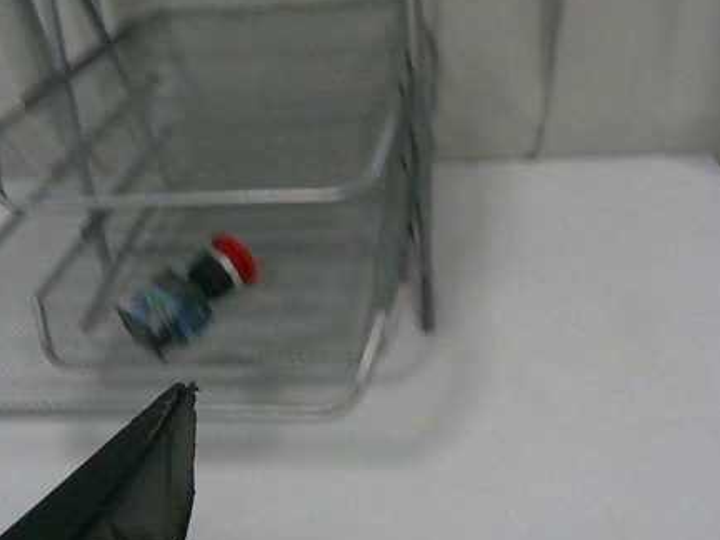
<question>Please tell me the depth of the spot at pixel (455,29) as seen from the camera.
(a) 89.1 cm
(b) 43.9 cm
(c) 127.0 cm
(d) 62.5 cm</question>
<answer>d</answer>
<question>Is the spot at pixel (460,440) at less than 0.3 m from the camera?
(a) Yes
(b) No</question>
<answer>b</answer>
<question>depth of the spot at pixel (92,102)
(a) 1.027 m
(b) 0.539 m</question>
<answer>b</answer>
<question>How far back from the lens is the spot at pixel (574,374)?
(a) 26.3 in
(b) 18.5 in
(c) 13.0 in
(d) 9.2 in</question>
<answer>b</answer>
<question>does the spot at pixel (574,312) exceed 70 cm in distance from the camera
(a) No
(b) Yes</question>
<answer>a</answer>
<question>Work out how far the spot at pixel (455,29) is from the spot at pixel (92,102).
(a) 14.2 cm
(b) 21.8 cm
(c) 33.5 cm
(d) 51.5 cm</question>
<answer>c</answer>
